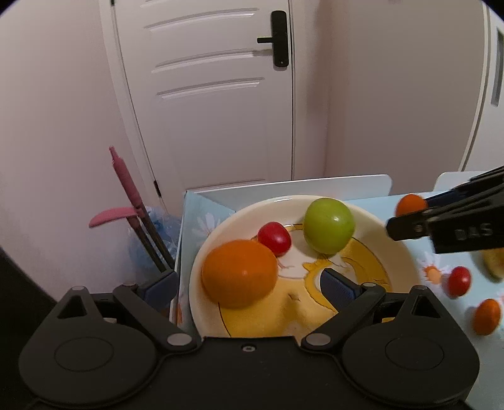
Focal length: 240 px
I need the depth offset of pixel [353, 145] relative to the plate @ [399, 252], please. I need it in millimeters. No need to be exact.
around 696 mm
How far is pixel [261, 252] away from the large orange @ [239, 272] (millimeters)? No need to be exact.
around 27 mm
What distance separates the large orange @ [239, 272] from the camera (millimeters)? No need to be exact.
around 165 mm
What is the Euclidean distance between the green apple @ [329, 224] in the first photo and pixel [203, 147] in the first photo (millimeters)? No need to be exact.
around 1035 mm
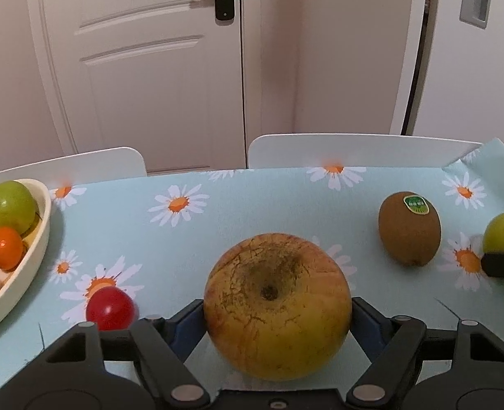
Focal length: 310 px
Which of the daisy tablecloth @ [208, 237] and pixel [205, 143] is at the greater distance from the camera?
pixel [205, 143]
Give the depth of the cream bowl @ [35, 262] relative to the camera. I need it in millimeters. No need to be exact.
around 192 mm
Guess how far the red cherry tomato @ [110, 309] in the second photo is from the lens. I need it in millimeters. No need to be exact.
around 160 mm
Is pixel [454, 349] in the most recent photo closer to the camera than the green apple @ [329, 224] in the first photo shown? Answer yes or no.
yes
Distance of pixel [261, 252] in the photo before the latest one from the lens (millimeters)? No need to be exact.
around 182 mm
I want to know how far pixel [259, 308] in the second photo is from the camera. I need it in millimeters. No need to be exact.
around 117 mm
